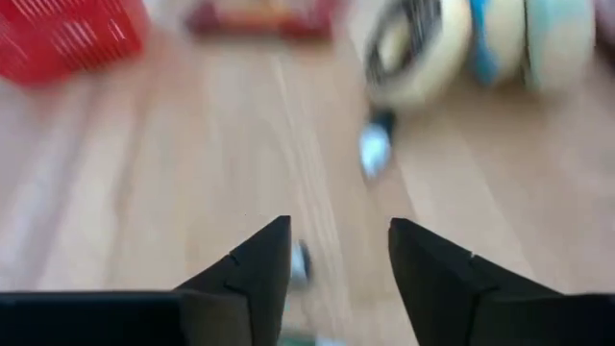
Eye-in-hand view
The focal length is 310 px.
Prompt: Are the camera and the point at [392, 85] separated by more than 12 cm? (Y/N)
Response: Y.

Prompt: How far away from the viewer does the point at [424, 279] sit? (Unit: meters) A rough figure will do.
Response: Its depth is about 0.08 m.

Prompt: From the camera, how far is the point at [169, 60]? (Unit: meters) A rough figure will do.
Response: 0.30 m, roughly.

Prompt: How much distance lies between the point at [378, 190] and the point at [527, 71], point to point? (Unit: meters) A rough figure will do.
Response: I get 0.12 m.

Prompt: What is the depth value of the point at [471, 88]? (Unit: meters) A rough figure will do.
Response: The point at [471, 88] sits about 0.23 m away.

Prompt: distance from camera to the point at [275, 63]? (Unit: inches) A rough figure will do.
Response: It's about 11 in away.

